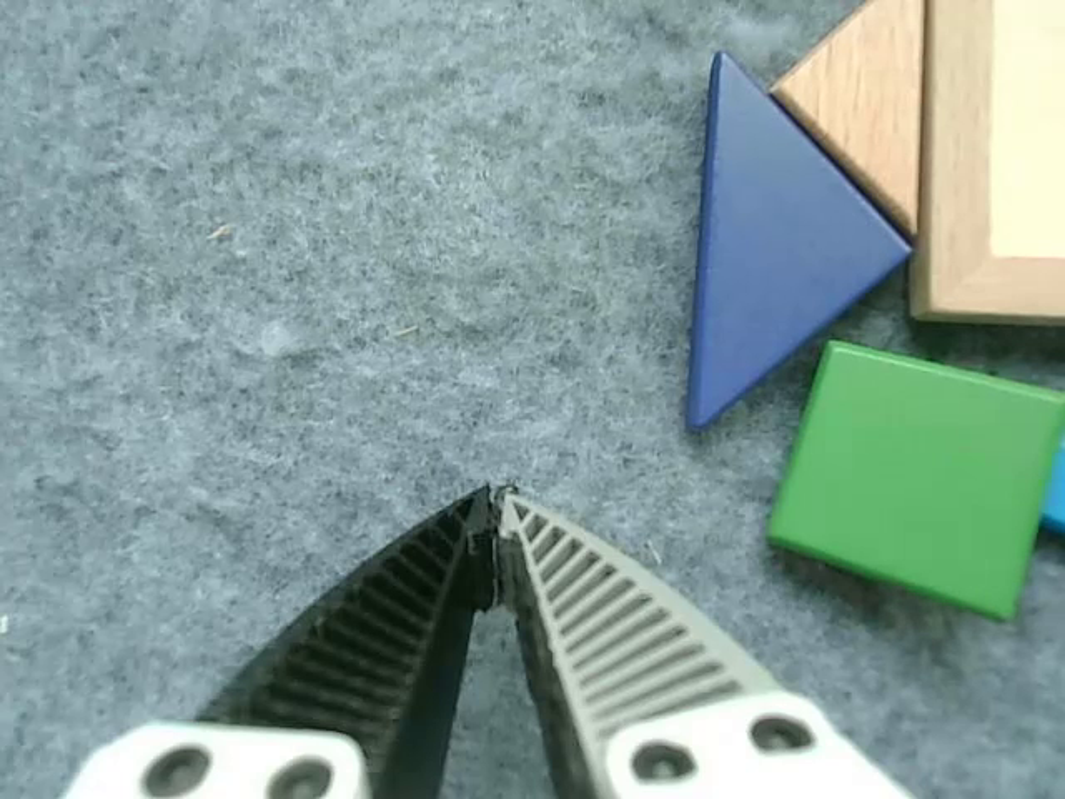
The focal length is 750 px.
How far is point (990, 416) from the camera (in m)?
0.113
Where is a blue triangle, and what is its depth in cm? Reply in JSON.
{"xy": [792, 242], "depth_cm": 12.4}
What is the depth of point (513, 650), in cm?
13.2
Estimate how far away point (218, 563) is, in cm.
13.8
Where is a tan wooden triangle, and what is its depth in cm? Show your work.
Position in the image: (852, 92)
Endpoints: (792, 113), (920, 117)
Apparent span = sqrt((920 - 792)**2 + (117 - 113)**2) = 128 px
Actual span ~ 2.0 cm
Depth = focal length * actual span / apparent span = 750 * 2.0 / 128 = 11.7 cm
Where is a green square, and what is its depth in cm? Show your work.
Position in the image: (916, 486)
Endpoints: (889, 579), (946, 367)
Apparent span = sqrt((946 - 889)**2 + (579 - 367)**2) = 220 px
Actual span ~ 3.4 cm
Depth = focal length * actual span / apparent span = 750 * 3.4 / 220 = 11.6 cm
